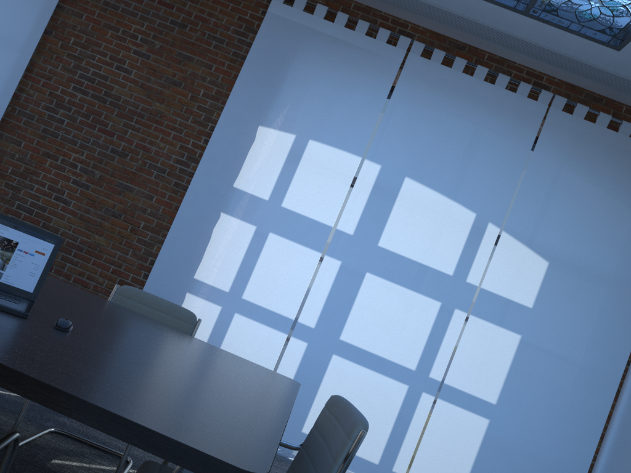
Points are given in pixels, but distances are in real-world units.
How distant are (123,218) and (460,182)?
2990 millimetres

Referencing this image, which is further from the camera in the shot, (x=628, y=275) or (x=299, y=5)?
(x=299, y=5)

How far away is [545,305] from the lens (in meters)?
4.65

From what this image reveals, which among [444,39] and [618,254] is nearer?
[618,254]

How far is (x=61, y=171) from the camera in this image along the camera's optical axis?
492 centimetres

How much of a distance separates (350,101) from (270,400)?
132 inches

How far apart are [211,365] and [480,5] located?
12.1 feet

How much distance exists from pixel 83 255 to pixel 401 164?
115 inches

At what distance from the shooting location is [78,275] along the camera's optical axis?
4821 millimetres

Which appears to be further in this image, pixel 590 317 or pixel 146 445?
pixel 590 317

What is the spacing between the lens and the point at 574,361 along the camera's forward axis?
459cm

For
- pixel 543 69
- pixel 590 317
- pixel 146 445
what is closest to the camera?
pixel 146 445

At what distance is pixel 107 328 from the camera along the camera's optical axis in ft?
7.44

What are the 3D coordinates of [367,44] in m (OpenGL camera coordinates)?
(0.47, 1.93, -4.92)

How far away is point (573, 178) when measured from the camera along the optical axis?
4.76 meters

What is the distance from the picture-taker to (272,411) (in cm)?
201

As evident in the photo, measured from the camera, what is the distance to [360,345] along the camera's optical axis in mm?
4641

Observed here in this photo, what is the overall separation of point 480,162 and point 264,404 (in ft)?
11.4

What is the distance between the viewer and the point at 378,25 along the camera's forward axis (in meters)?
5.05

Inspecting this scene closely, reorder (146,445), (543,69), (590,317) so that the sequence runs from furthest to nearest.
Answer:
(543,69) → (590,317) → (146,445)

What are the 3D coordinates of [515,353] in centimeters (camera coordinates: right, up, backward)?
(169, -81, -461)

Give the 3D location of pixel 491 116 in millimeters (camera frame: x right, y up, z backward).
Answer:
(1555, 1252, -4826)

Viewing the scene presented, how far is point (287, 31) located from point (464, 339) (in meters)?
3.15
